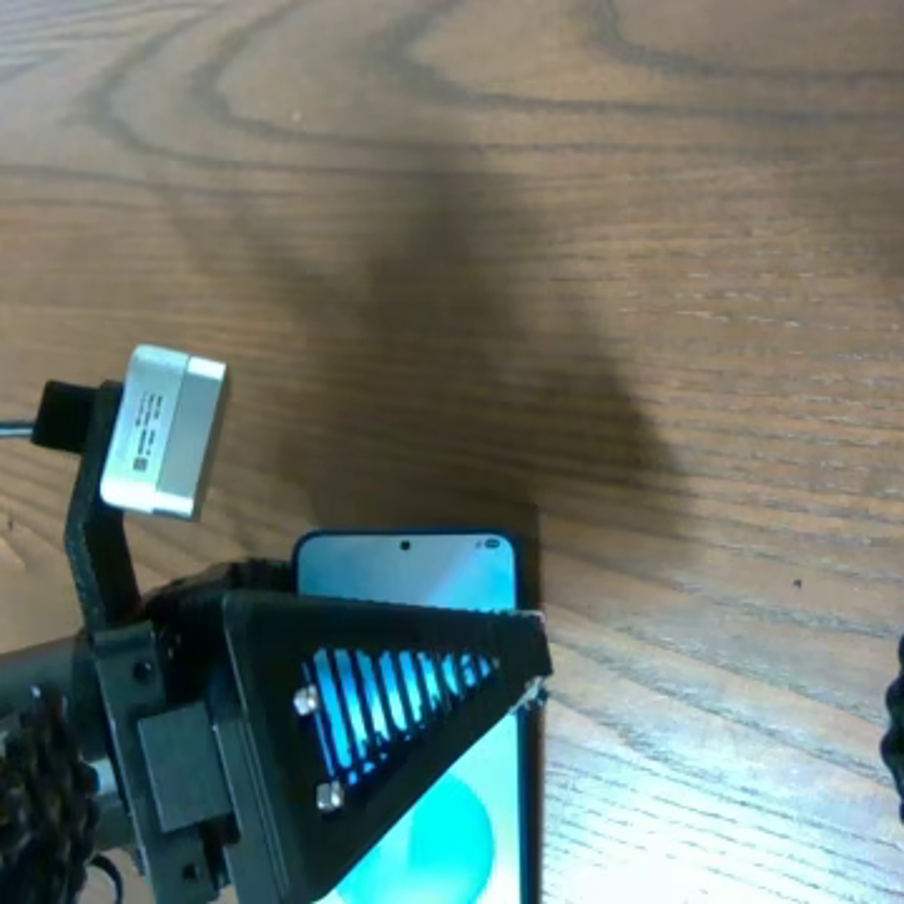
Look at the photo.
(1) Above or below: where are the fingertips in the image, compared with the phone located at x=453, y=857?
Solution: above
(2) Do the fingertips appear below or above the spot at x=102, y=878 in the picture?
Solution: above
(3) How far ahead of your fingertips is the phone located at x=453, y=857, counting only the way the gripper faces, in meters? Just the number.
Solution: 0.105
